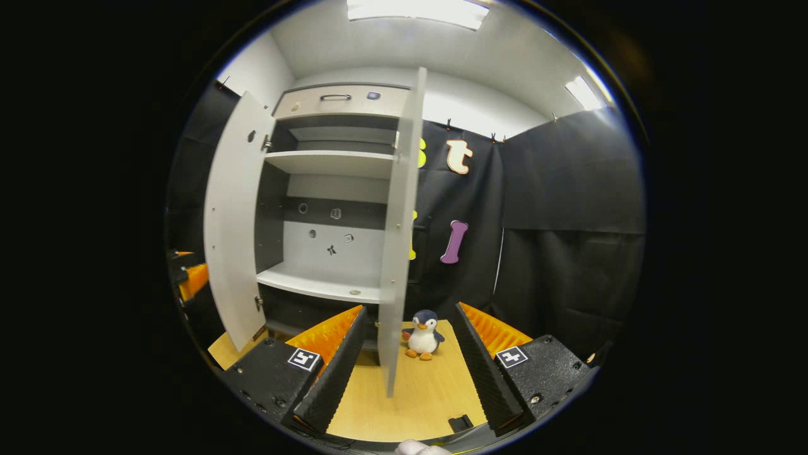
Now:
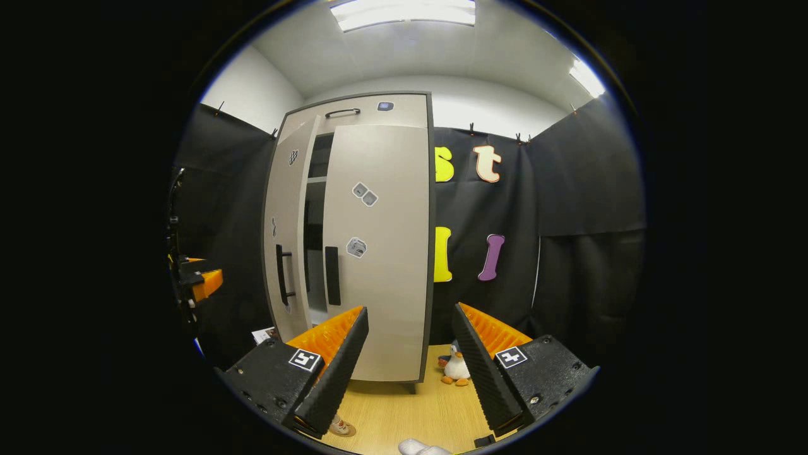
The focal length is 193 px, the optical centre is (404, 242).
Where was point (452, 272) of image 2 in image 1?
[416, 252]
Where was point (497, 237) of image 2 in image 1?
[461, 224]
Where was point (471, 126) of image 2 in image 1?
[448, 121]
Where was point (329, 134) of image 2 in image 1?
[321, 115]
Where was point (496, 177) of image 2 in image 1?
[465, 169]
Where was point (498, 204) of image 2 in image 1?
[464, 194]
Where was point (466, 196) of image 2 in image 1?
[434, 183]
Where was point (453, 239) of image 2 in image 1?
[418, 221]
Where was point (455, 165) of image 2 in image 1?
[428, 155]
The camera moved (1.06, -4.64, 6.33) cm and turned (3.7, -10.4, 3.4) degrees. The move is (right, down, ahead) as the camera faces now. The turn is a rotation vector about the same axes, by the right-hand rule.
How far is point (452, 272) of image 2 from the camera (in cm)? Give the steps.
Match in image 1: (416, 252)
Lens distortion: small
With the camera's turn undone = (416, 252) rotated by (-3.7, 10.4, -3.4) degrees = (453, 263)
Parallax in y = 263 − 272 = -9 px, too small to triangulate
Estimated depth ≈ 93.0 cm
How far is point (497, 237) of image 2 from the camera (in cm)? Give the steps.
Match in image 1: (461, 224)
Lens distortion: too large to triangulate
Estimated depth ≈ 93.2 cm
